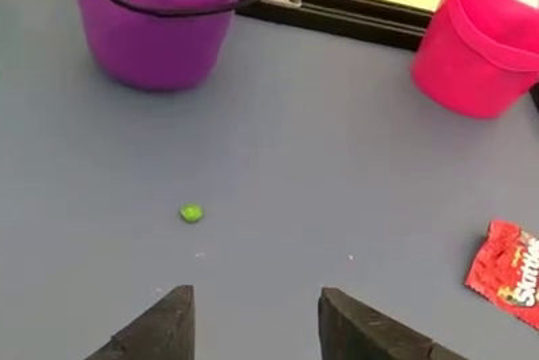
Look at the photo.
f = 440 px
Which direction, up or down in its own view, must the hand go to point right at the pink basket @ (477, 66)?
up
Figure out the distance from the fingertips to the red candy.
approximately 30.3 centimetres
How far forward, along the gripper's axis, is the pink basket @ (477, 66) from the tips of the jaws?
approximately 33.8 centimetres
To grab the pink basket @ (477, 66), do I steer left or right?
right
